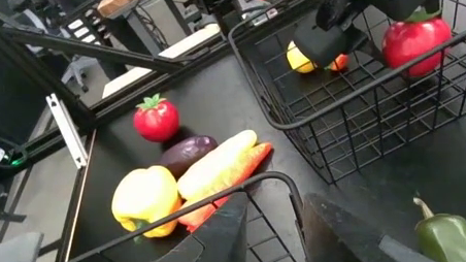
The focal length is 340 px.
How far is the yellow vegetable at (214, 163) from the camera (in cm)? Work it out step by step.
Physical size ~ 11.6 cm
Edge pixels: (183, 198), (245, 130)
Size in the image = sqrt((245 - 183)**2 + (198 - 130)**2) = 92 px
Depth = focal length * physical size / size in the image = 340 * 11.6 / 92 = 42.9 cm
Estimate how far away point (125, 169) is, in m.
0.553
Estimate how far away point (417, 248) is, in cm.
27.9
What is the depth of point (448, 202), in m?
0.291
